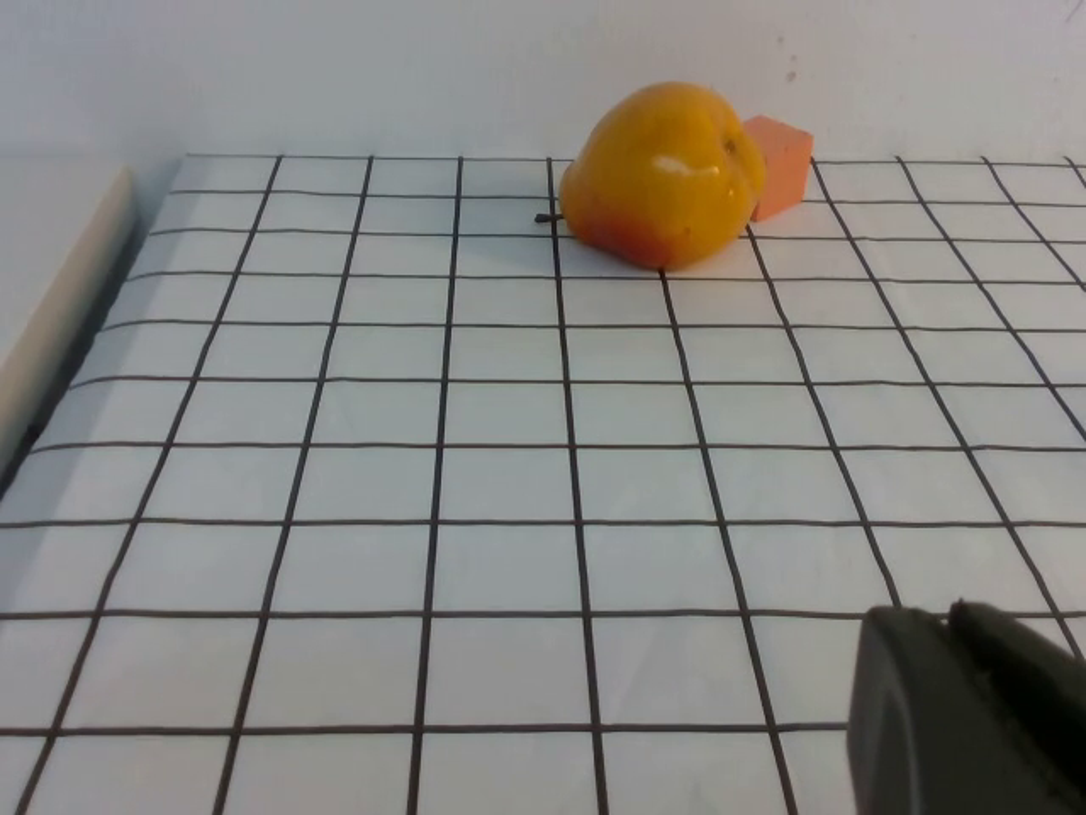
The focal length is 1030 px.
If one arm comes in from the left edge of the photo and another from the right, which arm is farther from the orange cube at (786, 145), left or right? Left.
Were the photo reflected across its horizontal midline, where would the orange cube at (786, 145) end up, left or right? Right.
